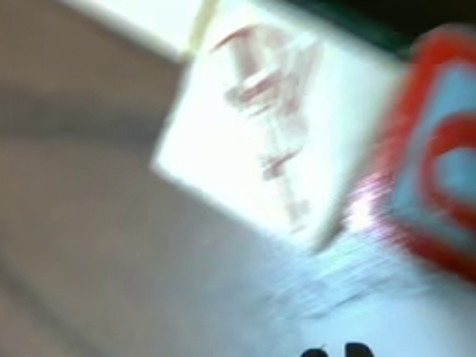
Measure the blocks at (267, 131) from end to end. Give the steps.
Actual span ~ 3.1 cm
Endpoints: (228, 212), (322, 18)
Span in pixels = sqrt((322 - 228)**2 + (212 - 18)**2) = 216 px
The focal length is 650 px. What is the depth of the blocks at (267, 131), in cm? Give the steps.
Depth = focal length * actual span / span in pixels = 650 * 3.1 / 216 = 9.3 cm
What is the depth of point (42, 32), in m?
0.136
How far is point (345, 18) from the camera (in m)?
0.105
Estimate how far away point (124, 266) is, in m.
0.142
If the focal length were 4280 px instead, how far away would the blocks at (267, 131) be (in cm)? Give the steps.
Depth = focal length * actual span / span in pixels = 4280 * 3.1 / 216 = 61.4 cm
